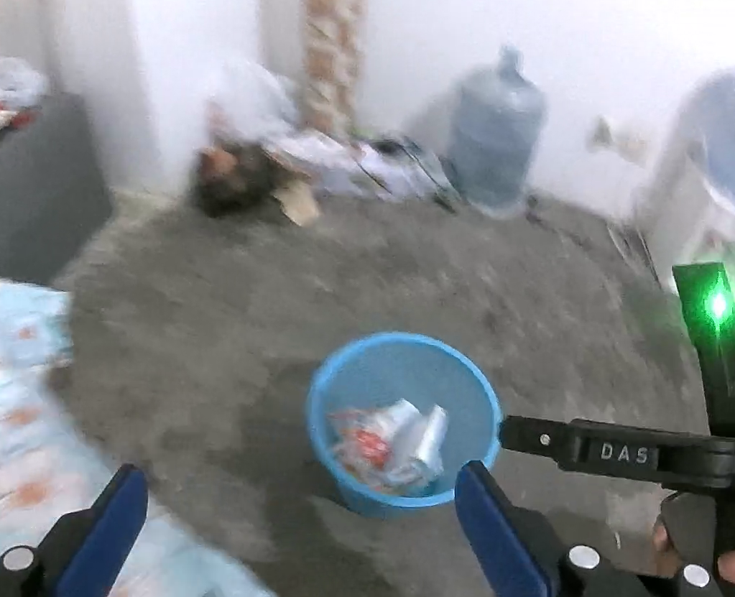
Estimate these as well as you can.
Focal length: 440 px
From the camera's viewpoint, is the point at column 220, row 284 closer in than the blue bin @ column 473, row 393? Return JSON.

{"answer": false}

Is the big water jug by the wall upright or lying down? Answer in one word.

Upright

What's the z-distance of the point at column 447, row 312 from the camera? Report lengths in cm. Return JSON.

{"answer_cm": 95.9}

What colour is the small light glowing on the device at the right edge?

Bright green

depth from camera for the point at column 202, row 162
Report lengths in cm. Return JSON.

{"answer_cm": 113.8}

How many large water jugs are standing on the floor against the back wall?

There is one large water jug against the back wall.

